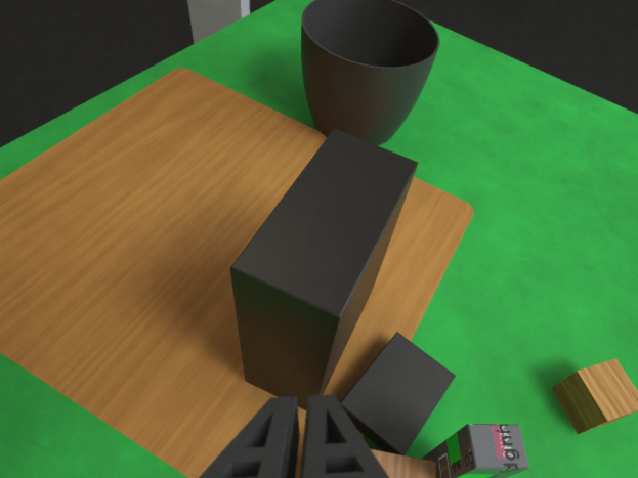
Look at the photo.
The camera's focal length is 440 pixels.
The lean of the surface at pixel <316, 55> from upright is 1°.
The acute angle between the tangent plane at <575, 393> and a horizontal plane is 90°.
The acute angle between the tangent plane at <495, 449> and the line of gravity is 90°.
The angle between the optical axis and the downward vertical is 38°.
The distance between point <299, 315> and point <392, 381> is 15 centimeters.
